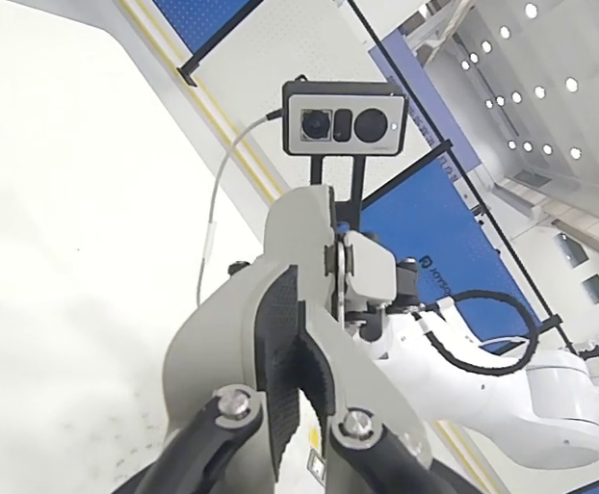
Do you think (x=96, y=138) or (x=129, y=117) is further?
(x=129, y=117)

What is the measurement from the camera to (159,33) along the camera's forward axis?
124.81 inches

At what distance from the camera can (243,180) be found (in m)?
3.15

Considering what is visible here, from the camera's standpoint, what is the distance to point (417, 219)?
125.02 inches

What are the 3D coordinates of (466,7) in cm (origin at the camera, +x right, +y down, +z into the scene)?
(221.3, -316.5, 638.8)

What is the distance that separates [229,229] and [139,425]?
1.298ft

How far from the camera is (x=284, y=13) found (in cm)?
298.9

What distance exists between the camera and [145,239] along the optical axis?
485 millimetres

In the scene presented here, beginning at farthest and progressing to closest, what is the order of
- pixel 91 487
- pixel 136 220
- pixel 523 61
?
pixel 523 61, pixel 136 220, pixel 91 487

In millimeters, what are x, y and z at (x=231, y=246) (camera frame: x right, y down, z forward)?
(-97, -1, 666)

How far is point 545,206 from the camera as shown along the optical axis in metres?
6.24

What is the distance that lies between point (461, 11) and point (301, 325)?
7.17m

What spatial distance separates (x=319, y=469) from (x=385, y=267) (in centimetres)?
42.8

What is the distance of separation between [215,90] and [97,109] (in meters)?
2.84

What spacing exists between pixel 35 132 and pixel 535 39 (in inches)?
267.68

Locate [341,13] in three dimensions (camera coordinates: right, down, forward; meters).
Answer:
(0.252, -1.388, 2.918)

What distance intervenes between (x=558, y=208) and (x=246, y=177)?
191.64 inches

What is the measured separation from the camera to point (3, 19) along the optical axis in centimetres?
48.7

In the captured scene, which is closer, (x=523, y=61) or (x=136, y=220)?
(x=136, y=220)

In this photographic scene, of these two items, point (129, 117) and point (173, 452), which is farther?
point (129, 117)

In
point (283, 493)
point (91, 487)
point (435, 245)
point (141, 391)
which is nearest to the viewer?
point (91, 487)

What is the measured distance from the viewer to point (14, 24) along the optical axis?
1.634 ft

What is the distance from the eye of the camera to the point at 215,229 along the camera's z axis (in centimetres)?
64.2
